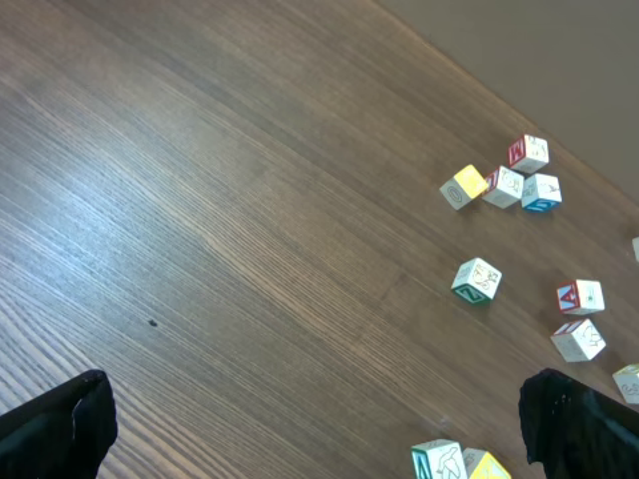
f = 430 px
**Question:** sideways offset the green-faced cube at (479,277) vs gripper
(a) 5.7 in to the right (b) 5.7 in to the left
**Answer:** (a) 5.7 in to the right

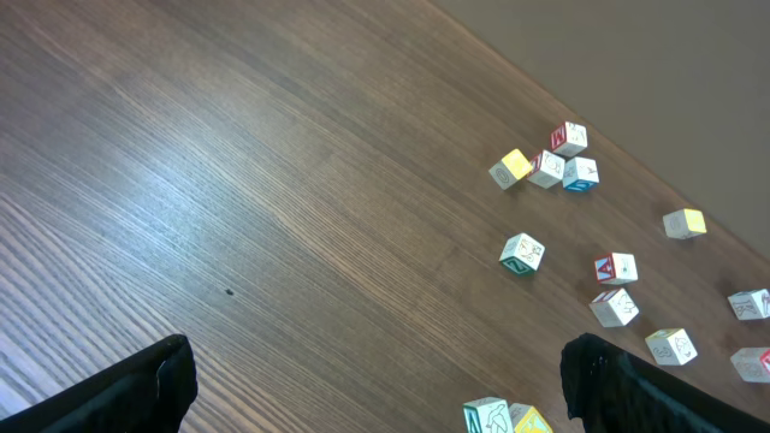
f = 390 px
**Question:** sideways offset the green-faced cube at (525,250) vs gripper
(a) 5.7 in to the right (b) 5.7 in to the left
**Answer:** (a) 5.7 in to the right

